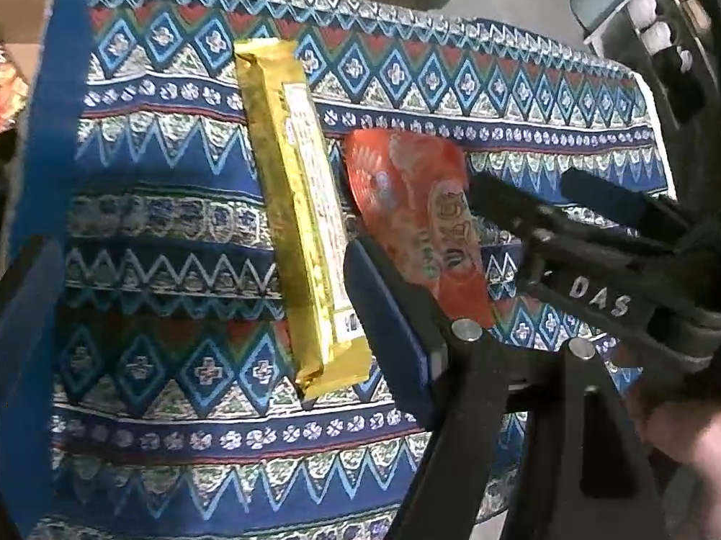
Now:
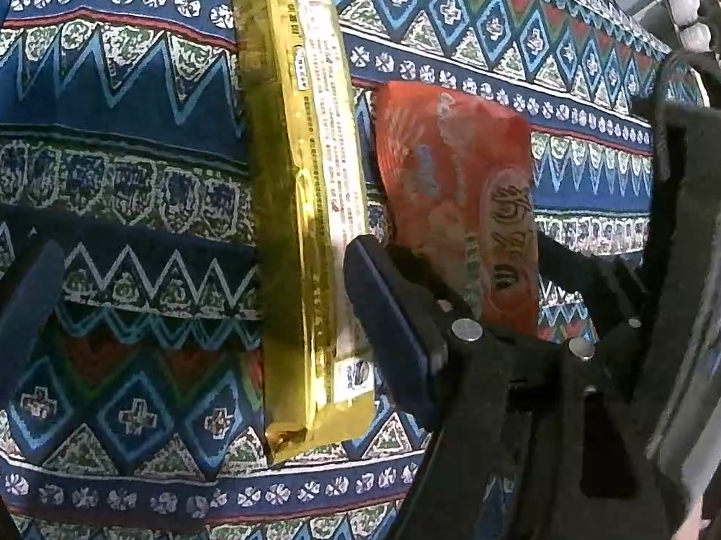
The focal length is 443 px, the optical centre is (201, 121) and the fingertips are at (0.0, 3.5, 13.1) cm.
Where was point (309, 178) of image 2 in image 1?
[302, 199]
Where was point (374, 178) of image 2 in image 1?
[347, 198]
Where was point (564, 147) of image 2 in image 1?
[502, 159]
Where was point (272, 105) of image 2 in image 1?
[274, 157]
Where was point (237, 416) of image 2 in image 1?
[275, 367]
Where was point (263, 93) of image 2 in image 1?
[268, 150]
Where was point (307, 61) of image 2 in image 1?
[294, 126]
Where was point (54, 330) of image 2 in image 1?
[146, 314]
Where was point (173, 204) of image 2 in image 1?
[218, 225]
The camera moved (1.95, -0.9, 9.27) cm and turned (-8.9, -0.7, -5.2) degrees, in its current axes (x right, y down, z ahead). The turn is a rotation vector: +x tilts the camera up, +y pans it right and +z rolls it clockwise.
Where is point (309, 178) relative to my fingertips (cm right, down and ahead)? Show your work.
In image 1: (302, 199)
Lens distortion: small
Corrected for the turn = (302, 199) rotated by (8.9, 0.7, 5.2) degrees = (302, 139)
Shift in y = 139 - 178 = -39 px
Pixels from centre = 139 - 121 = 18 px
Depth = (focal length × move down - pixels from centre × move ahead) / shift = (443 × (-0.9) - 18 × 9.27) / (-39) = (-398.7 - 166.86) / (-39) = -565.56 / (-39) = 14.5 cm
Right of the camera = (x - centre x) × depth / focal length = (309 - 201) × 14.5 / 443 = 3.5 cm
Down from the camera = (y - centre y) × depth / focal length = (178 - 121) × 14.5 / 443 = 1.9 cm
Offset = (right, down, depth) - fingertips = (3.5, 1.9, 14.5) - (0.0, 3.5, 13.1) = (3.5, -1.6, 1.4) cm
Between the fingers? no
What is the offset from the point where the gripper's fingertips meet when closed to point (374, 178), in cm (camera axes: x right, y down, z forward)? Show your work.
In image 1: (347, 198)
Lens distortion: too large to triangulate
Depth by eye ≈ 18.4 cm
Right of the camera ≈ 7.7 cm
Down from the camera ≈ 2.5 cm
Offset = (right, down, depth) - fingertips = (7.7, 2.5, 18.4) - (0.0, 3.5, 13.1) = (7.7, -1.0, 5.3) cm
Between the fingers? no
